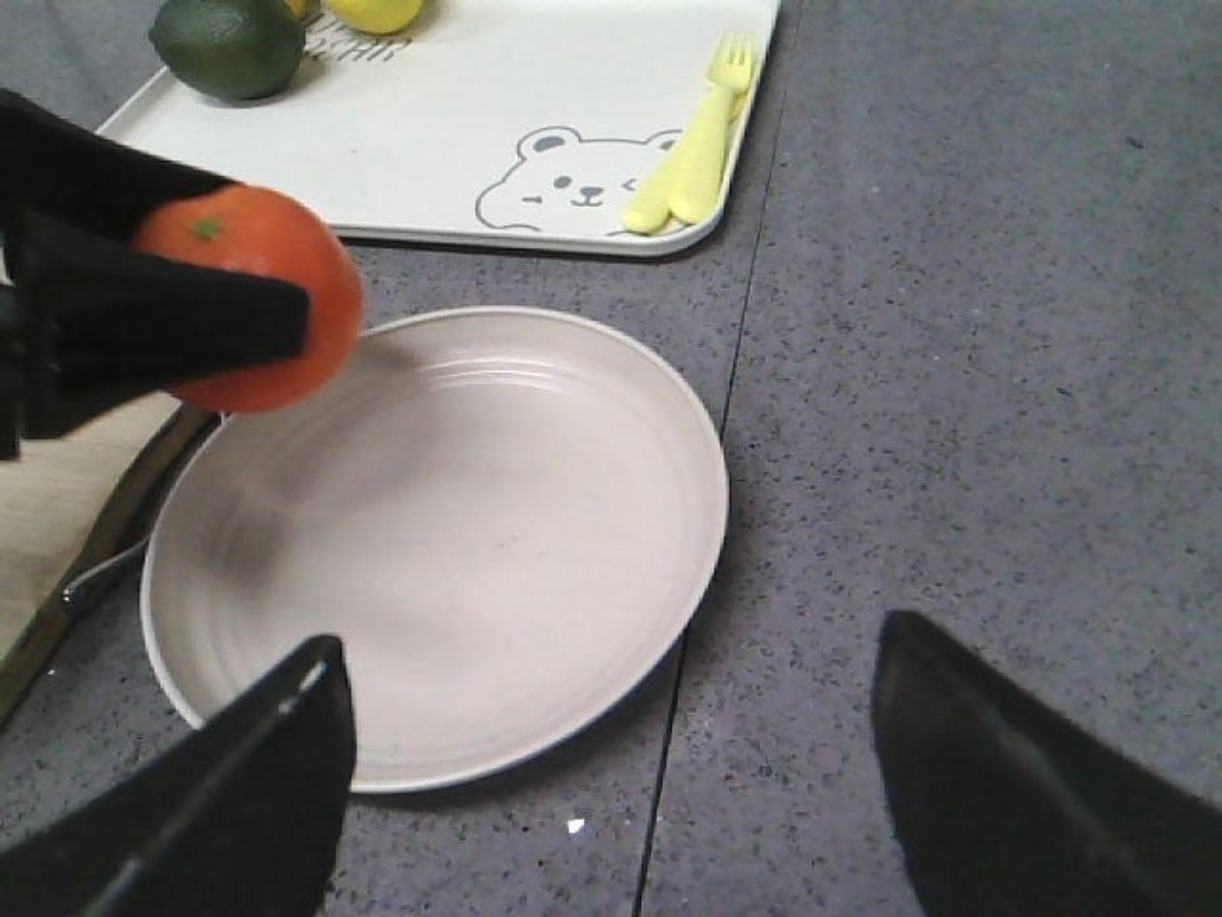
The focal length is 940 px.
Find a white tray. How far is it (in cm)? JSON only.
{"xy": [422, 134], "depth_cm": 52.8}
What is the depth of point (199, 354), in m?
0.25
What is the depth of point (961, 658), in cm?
10.0
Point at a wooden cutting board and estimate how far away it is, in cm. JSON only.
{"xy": [73, 495], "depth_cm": 35.7}
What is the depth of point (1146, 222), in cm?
41.0
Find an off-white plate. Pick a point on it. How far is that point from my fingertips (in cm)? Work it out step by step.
Where the fingertips would meet: pixel (629, 694), depth ≈ 11.7 cm
Off-white plate: pixel (489, 507), depth ≈ 34.6 cm
Ahead = object depth - fingertip depth = 34.6 - 11.7 = 22.9 cm
Right of the fingertips ≈ -4.5 cm
Down from the fingertips ≈ -0.6 cm
Total distance = √(ahead² + right² + down²) = √(22.9² + (-4.5)² + (-0.6)²) = 23.3 cm
